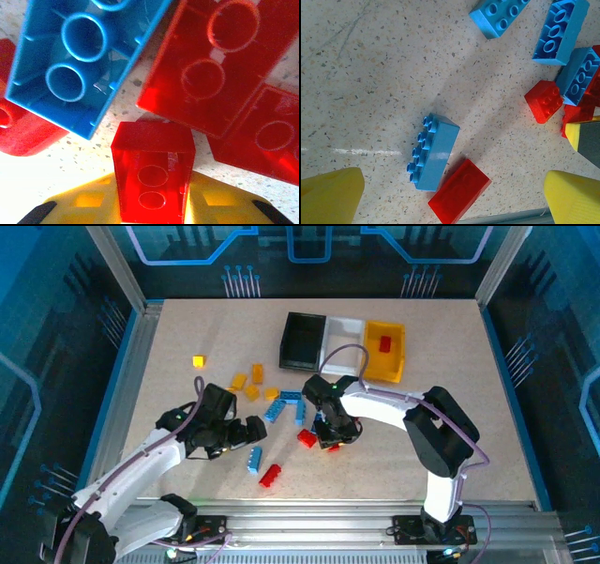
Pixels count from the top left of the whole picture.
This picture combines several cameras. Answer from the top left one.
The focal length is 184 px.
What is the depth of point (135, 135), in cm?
7.5
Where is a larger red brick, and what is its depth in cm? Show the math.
Position in the image: (210, 65)
Edge pixels: (166, 31), (268, 74)
Apparent span = √((268 - 166)² + (74 - 31)²) = 111 px
True span ≈ 3.1 cm
Distance = focal length × true span / apparent span = 184 × 3.1 / 111 = 5.1 cm
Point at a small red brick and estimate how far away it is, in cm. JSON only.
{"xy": [152, 179], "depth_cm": 7.8}
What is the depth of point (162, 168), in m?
0.07
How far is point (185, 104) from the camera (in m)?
0.06
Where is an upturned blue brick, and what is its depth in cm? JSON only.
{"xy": [80, 61], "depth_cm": 6.0}
